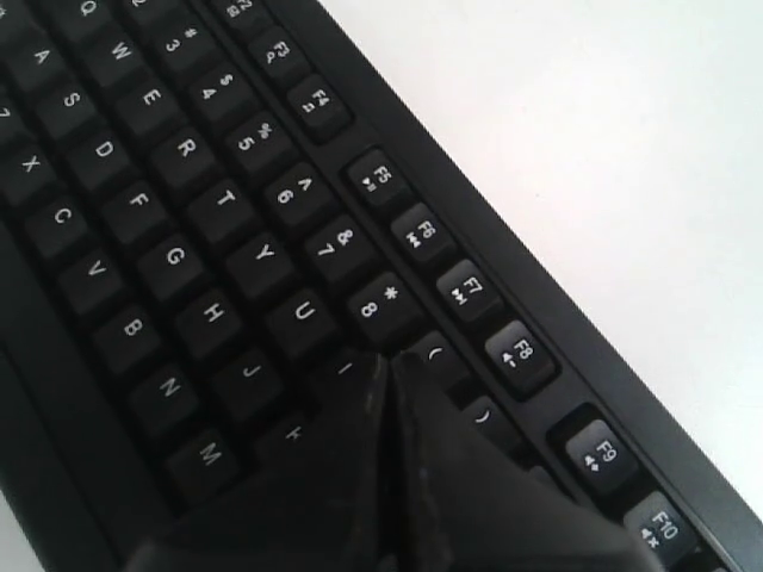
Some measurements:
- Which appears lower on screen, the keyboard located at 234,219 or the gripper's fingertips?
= the gripper's fingertips
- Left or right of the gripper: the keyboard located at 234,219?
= left
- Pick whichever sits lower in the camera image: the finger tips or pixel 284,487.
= pixel 284,487
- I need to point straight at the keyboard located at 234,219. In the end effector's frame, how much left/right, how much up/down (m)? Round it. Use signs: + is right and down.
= [-0.04, -0.03]
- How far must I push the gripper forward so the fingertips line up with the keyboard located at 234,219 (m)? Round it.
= 0.05
